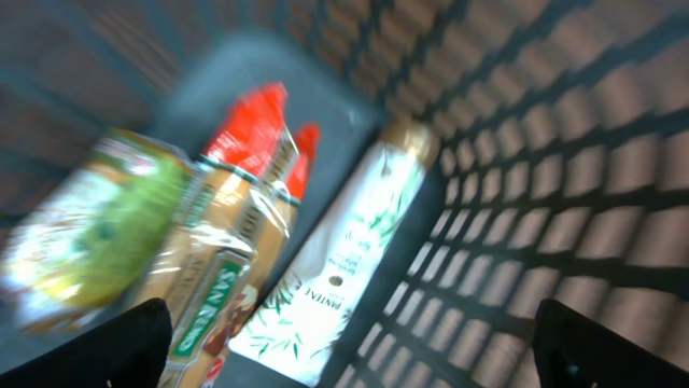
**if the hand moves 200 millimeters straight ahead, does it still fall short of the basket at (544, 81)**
no

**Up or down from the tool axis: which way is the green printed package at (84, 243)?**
down

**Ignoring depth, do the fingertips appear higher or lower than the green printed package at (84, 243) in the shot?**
lower

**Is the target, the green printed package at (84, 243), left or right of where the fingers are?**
left

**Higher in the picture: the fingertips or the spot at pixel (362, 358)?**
the fingertips

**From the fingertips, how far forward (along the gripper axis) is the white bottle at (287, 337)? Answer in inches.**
4.4 inches

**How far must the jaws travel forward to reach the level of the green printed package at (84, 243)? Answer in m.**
0.100 meters

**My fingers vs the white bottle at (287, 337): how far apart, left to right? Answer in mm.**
left by 42 millimeters

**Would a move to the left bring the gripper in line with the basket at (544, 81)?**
no

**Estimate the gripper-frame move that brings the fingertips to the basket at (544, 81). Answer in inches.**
right by 4.1 inches, then up by 1.8 inches, then forward by 4.7 inches

